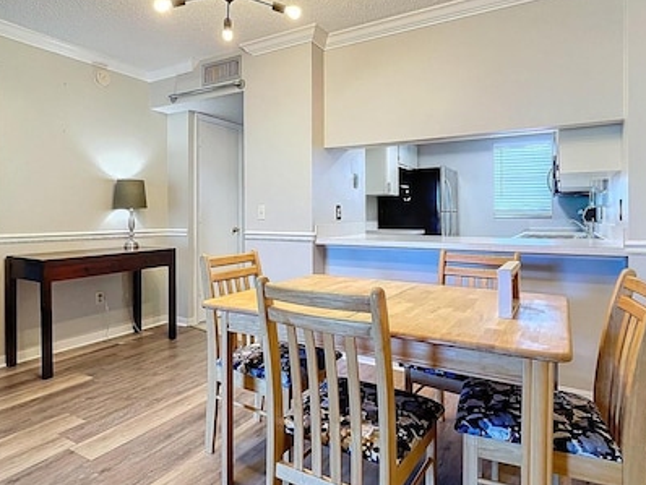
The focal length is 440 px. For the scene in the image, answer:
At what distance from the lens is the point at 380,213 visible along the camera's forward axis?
497 cm

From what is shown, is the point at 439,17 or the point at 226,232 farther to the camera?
the point at 226,232

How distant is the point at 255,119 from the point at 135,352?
2.14 m

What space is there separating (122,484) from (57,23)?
3.06 meters

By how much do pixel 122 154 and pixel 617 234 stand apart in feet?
13.1

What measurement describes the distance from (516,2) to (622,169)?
3.95ft

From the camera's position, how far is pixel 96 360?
337 centimetres

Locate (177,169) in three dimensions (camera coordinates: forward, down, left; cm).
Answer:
(438, -76, 149)

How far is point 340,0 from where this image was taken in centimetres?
279

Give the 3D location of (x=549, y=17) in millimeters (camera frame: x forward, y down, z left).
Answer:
(2655, -1382, -1371)

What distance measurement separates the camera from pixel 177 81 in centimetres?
403

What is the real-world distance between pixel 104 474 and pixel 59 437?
0.49m

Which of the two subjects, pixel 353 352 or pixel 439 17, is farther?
pixel 439 17

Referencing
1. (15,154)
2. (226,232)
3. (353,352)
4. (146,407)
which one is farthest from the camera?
(226,232)

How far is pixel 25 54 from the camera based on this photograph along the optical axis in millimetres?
3216

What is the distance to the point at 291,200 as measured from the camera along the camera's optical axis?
137 inches

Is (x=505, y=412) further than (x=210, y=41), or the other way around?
(x=210, y=41)

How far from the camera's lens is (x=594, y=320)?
8.87 ft

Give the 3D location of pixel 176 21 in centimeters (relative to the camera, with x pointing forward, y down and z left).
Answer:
(306, -162, 108)

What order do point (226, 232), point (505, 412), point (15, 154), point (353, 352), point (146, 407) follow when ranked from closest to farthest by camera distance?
1. point (353, 352)
2. point (505, 412)
3. point (146, 407)
4. point (15, 154)
5. point (226, 232)

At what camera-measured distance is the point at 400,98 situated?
3166 mm

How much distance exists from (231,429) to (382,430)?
31.8 inches

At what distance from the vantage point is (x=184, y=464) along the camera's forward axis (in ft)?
6.70
